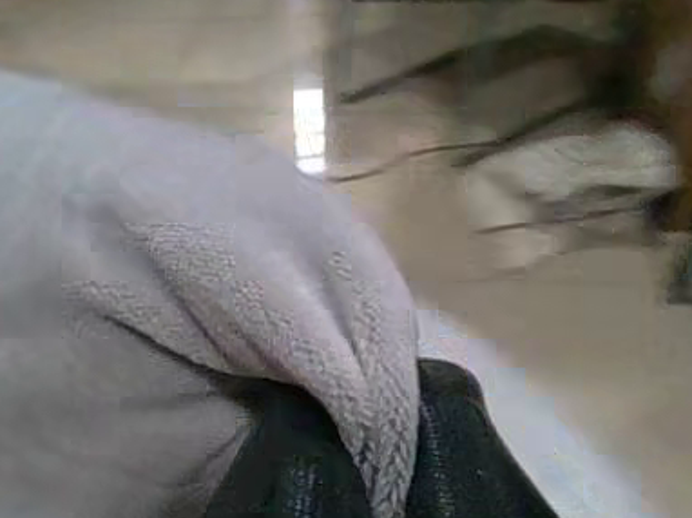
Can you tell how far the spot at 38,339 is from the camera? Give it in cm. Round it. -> Estimated at 11 centimeters.
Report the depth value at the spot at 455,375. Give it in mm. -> 77 millimeters from the camera.
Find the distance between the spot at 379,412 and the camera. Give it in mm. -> Roughly 71 millimeters from the viewpoint.
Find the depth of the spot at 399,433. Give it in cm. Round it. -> Estimated at 7 centimeters.
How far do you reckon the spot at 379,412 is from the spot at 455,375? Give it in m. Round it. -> Roughly 0.01 meters.
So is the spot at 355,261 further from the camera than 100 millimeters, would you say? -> no
